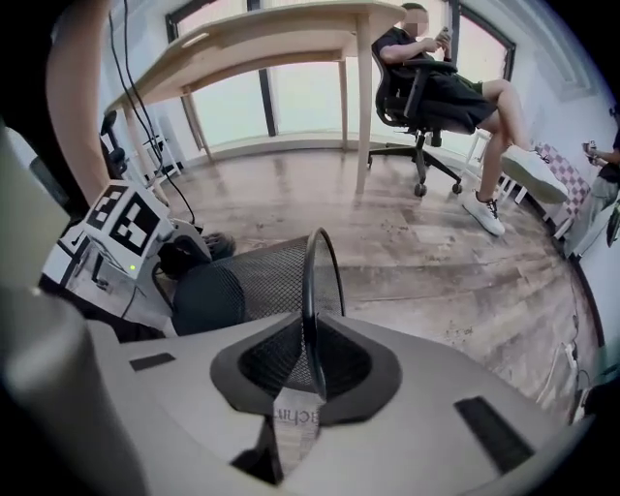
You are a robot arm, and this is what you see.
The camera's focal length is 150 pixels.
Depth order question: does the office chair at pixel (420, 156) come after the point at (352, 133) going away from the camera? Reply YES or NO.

NO.

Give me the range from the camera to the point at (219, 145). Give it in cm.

128.0 centimeters.

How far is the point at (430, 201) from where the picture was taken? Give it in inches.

25.0 inches.

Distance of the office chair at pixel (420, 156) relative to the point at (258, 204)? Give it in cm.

97.4 centimeters.

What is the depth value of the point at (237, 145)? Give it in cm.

115.5 centimeters.

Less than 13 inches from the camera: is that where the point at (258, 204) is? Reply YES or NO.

NO.

